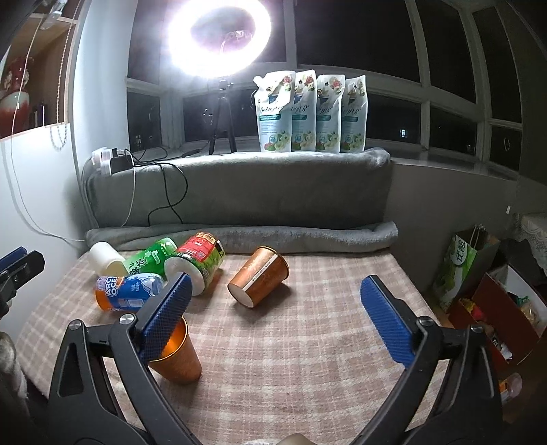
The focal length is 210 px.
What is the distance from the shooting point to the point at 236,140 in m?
1.14

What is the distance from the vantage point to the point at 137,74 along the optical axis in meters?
0.68

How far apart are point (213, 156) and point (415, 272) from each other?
652 millimetres

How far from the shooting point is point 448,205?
43.7 cm

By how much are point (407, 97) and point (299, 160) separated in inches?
44.53

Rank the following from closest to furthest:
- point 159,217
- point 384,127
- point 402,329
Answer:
point 402,329
point 159,217
point 384,127

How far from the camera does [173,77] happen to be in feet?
3.05

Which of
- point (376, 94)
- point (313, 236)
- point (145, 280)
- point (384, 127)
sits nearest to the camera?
point (145, 280)

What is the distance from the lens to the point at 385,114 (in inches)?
41.47

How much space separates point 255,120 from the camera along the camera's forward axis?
1.11 meters

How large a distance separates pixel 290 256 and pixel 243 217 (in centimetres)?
13.5

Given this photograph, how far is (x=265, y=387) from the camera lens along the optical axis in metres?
0.18

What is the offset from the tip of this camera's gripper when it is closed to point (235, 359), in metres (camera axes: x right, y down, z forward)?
(-0.051, 0.143, 0.088)

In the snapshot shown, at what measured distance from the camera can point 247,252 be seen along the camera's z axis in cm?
44.0

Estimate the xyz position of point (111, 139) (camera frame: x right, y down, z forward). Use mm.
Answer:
(-612, -287, 572)

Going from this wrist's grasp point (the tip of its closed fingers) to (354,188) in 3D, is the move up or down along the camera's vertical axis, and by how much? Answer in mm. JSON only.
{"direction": "up", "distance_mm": 98}

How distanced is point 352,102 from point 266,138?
25.8 centimetres

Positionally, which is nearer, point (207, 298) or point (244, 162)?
point (207, 298)

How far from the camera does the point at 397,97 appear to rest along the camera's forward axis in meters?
0.98

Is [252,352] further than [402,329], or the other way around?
[252,352]

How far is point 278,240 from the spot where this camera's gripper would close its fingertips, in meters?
0.30

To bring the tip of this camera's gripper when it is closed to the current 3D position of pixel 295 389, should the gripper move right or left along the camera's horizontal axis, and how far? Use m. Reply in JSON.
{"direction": "right", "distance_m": 0.022}

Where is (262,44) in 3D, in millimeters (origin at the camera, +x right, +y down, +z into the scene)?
(-31, -421, 389)

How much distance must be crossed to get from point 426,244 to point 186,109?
1.35 metres

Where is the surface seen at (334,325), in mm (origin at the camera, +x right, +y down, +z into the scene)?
(85, 155, 264)

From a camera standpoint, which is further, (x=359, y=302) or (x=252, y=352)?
(x=359, y=302)

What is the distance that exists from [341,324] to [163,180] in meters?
0.46
